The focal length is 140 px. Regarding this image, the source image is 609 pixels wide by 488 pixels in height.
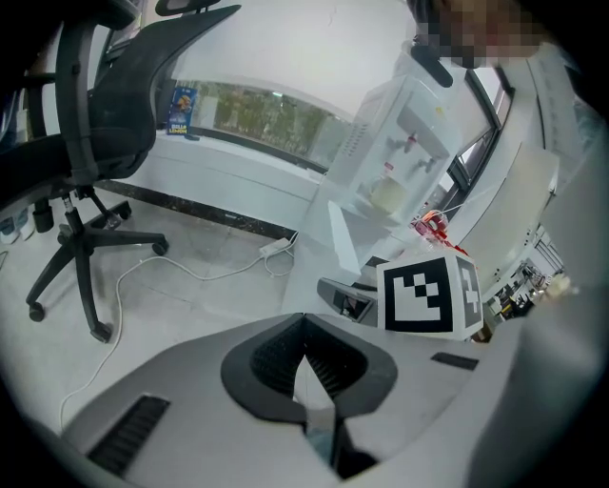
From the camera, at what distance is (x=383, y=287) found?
0.366 feet

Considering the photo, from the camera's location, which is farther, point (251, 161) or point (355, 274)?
point (251, 161)

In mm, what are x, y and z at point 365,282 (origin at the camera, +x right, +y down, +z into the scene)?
(403, 250, 869)

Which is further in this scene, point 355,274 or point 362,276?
point 362,276

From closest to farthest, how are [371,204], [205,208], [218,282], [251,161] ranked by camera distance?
[371,204]
[218,282]
[251,161]
[205,208]

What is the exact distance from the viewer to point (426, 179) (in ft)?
1.25

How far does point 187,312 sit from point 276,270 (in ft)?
1.30

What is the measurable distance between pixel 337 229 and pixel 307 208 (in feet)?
1.48

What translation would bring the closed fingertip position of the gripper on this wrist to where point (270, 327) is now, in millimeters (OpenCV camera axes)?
(-28, -2, -30)

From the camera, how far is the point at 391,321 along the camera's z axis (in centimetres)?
9.4

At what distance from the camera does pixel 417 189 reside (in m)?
0.41

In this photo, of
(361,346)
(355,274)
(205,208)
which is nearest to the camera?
(361,346)

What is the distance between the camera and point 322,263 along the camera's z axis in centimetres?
28.5

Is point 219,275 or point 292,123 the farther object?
point 292,123

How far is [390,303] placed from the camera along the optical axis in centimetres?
10.1

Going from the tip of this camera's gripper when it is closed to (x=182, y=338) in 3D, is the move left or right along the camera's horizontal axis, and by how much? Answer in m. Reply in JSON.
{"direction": "left", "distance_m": 0.370}

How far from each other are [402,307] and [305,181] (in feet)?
2.12

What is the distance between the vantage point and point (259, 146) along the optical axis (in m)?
0.75

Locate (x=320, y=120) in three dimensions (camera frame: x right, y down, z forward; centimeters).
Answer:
(10.3, -76.8, 72.8)

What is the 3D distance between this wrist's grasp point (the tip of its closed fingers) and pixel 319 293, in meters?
0.11

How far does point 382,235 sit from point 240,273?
60.7 centimetres

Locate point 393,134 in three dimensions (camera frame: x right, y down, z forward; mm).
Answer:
(254, -309, 309)

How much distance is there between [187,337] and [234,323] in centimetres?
15.6

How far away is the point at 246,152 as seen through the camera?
0.63m

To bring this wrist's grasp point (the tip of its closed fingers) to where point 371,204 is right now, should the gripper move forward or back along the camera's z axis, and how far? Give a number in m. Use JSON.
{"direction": "forward", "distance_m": 0.285}

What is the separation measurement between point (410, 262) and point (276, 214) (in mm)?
696

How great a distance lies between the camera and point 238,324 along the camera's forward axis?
1.380ft
